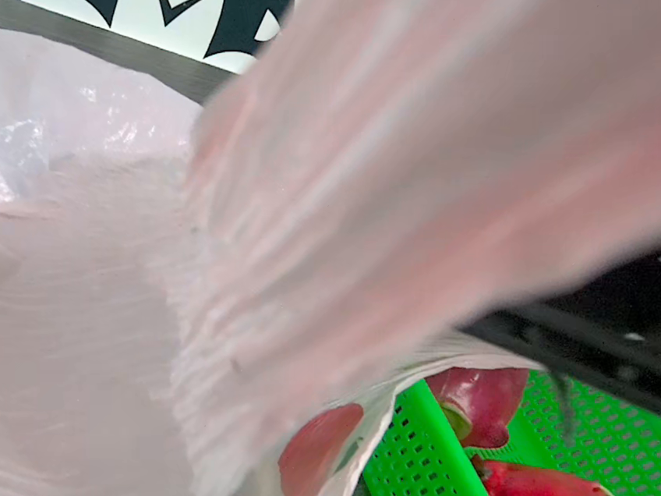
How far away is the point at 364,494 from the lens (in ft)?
1.14

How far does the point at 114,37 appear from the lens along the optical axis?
0.56 metres

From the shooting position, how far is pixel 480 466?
0.34 metres

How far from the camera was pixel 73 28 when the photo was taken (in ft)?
1.69
